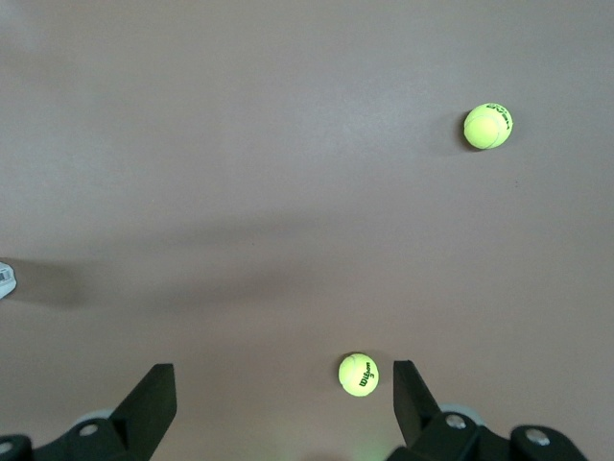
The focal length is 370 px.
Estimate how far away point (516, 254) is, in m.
0.635
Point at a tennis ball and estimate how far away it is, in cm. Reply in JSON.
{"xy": [489, 124], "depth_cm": 54.4}
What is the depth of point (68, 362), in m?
0.686
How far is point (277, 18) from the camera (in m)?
0.569
